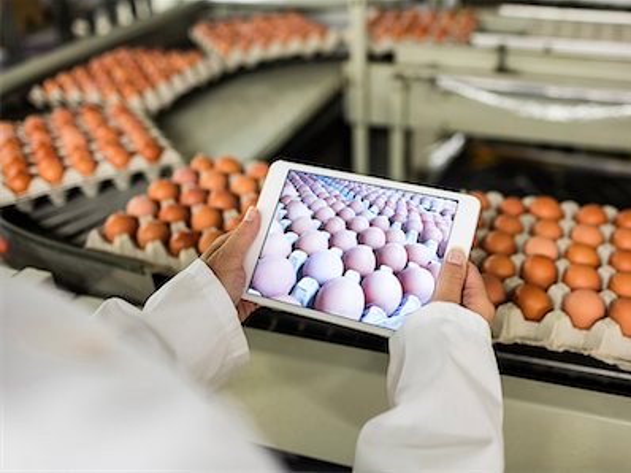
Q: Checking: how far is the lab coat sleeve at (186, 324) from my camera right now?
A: roughly 88.7 cm
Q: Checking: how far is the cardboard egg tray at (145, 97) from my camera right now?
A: roughly 168.7 cm
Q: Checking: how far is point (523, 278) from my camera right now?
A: roughly 107.8 cm
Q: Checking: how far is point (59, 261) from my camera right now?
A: roughly 110.2 cm
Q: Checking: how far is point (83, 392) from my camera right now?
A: roughly 68.2 cm
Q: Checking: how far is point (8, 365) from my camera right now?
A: roughly 68.5 cm
